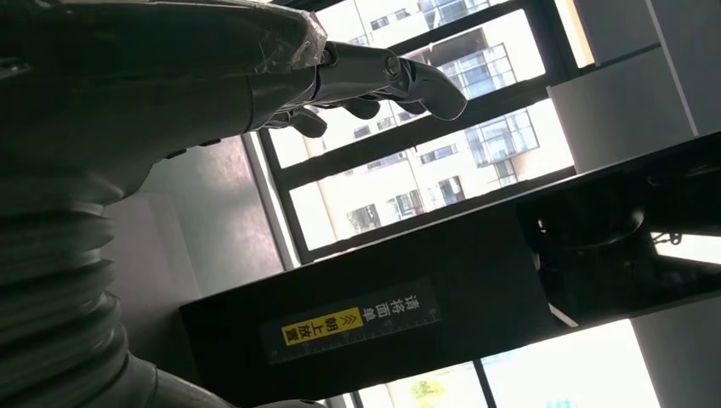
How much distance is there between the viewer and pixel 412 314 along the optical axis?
13.78 inches

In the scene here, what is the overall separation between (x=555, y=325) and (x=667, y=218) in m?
0.133

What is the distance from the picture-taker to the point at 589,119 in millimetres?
1554

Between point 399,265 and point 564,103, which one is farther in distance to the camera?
point 564,103

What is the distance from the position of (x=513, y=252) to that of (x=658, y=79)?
5.493 ft

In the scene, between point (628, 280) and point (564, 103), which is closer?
point (628, 280)

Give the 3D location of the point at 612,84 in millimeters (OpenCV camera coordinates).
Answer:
(1063, -516, 1538)

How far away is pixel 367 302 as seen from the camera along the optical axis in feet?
1.176

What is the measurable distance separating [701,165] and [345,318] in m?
0.343

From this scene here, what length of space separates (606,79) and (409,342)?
1695mm

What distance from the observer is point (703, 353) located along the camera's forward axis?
1.385 metres

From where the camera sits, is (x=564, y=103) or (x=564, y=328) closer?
(x=564, y=328)

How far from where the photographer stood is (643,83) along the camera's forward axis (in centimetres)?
150.2

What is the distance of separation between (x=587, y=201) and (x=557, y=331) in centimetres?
12.0

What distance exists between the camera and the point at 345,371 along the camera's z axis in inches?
14.16

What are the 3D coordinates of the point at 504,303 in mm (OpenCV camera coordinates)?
(130, 89, 334)

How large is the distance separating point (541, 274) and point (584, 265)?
0.037 m

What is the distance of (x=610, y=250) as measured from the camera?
0.318 meters

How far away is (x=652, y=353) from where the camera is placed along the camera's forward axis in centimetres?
143.2

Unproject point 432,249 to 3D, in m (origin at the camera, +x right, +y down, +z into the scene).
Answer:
(0.067, 0.041, 0.348)

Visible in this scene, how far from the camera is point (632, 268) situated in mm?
315
